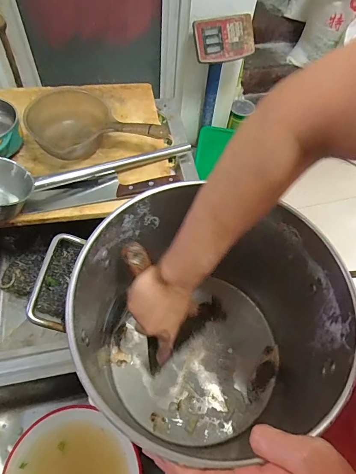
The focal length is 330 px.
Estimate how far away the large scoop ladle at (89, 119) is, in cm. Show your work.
Opposite edges: (48, 152), (167, 125)
Real span ≈ 25.4 cm
Span in pixels = √((167 - 48)² + (152 - 125)²) = 122 px
Depth = focal length × real span / span in pixels = 330 × 25.4 / 122 = 68.7 cm
